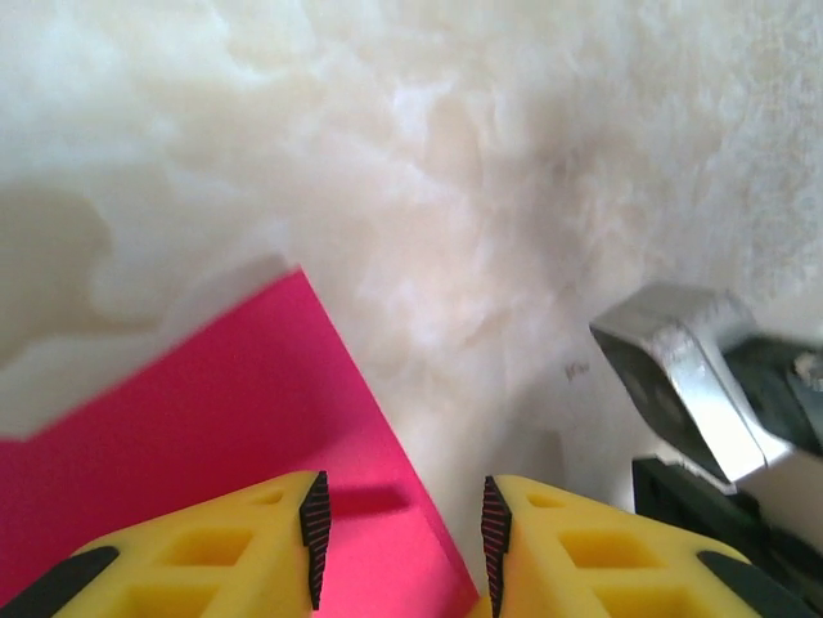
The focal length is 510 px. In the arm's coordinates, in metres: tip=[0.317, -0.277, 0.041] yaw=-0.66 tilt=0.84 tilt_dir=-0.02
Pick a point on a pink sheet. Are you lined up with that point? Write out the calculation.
Pink sheet: pixel (261, 398)
Spot straight below the gripper: (331, 467)
Error right in the picture ≈ -0.016 m
Error up in the picture ≈ 0.018 m
Picture right, in the arm's axes = (cos(yaw), sin(yaw)) = (cos(-0.66), sin(-0.66)) = (0.790, -0.613)
Picture up, in the arm's axes = (-sin(yaw), cos(yaw)) = (0.613, 0.790)
Move = error right · picture right + error up · picture up = -0.016 · (0.790, -0.613) + 0.018 · (0.613, 0.790) = (-0.002, 0.024) m
Goal = tip + move = (0.317, -0.277) + (-0.002, 0.024) = (0.315, -0.253) m
Length of the move = √((-0.002)² + 0.024²) = 0.024 m
Lined up (within 0.02 m)? 0.024 ≥ 0.02, so no
